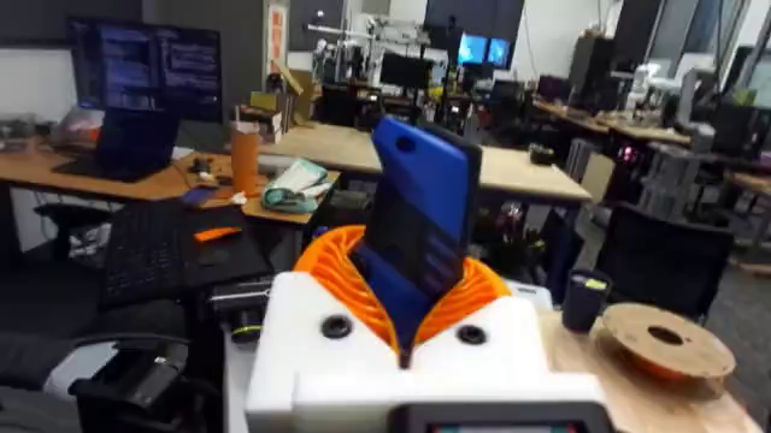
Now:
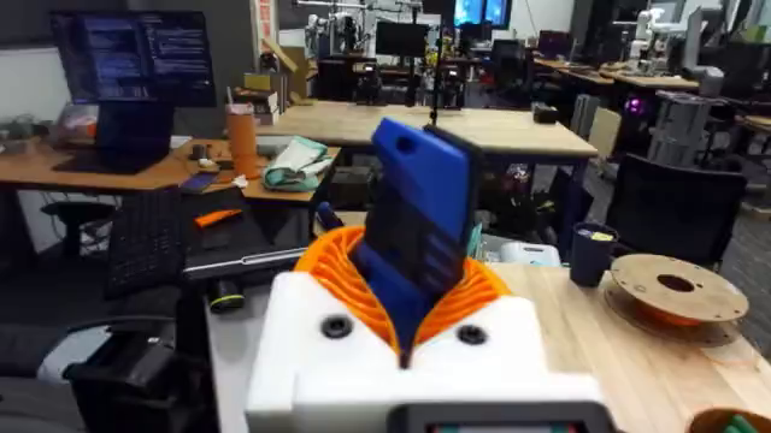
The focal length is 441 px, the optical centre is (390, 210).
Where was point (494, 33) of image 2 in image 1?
[495, 73]
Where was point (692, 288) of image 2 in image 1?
[681, 341]
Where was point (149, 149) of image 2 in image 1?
[151, 159]
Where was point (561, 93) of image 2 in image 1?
[558, 136]
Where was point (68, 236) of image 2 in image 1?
[58, 238]
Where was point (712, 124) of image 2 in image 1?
[702, 178]
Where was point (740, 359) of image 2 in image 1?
[725, 416]
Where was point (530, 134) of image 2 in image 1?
[525, 173]
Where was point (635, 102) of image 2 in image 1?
[628, 151]
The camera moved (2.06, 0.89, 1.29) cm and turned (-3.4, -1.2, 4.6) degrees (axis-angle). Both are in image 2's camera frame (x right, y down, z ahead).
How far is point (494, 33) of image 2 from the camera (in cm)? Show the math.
In image 1: (495, 73)
Lens distortion: small
Corrected for the turn = (495, 73) rotated by (3.4, 1.2, -4.6) degrees = (494, 34)
Disparity in y = 34 - 33 = 1 px, too small to triangulate
Estimated depth ≈ 599.9 cm
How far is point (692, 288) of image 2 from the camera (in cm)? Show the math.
In image 1: (681, 341)
Lens distortion: small
Corrected for the turn = (681, 341) rotated by (3.4, 1.2, -4.6) degrees = (699, 291)
Disparity in x = 699 - 692 = 7 px, too small to triangulate
Estimated depth ≈ 75.1 cm
